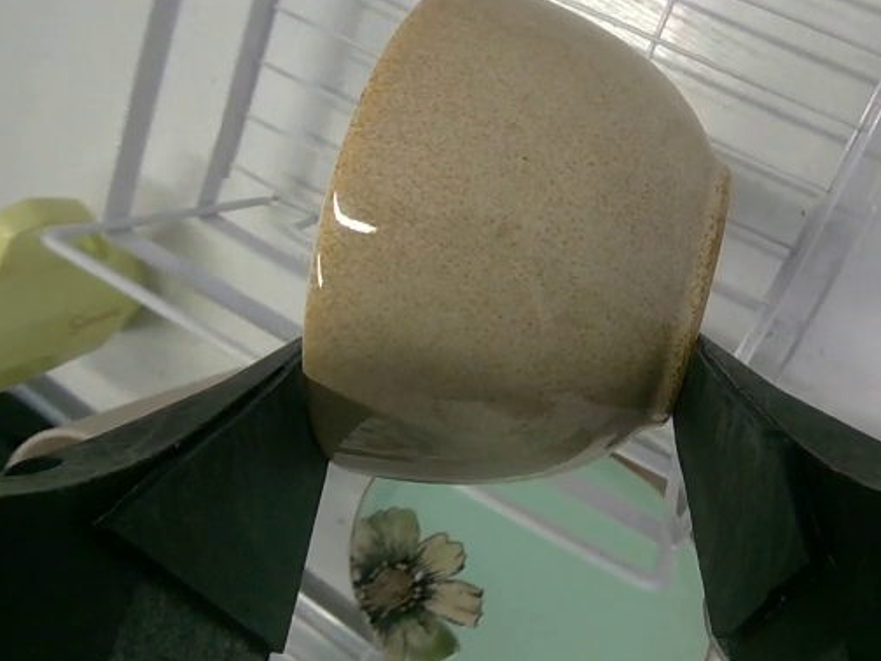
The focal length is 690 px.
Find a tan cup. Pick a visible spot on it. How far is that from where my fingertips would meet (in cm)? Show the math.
Where the fingertips would meet: pixel (504, 344), depth: about 14.9 cm
Tan cup: pixel (528, 196), depth: about 11.2 cm
Ahead = object depth - fingertip depth = 11.2 - 14.9 = -3.7 cm
Right of the fingertips: about 0.5 cm
Down from the fingertips: about -2.9 cm
Distance = sqrt(ahead^2 + right^2 + down^2) = sqrt((-3.7)^2 + 0.5^2 + (-2.9)^2) = 4.7 cm
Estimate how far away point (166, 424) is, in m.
0.092
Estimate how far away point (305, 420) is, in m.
0.123
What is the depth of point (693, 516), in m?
0.128
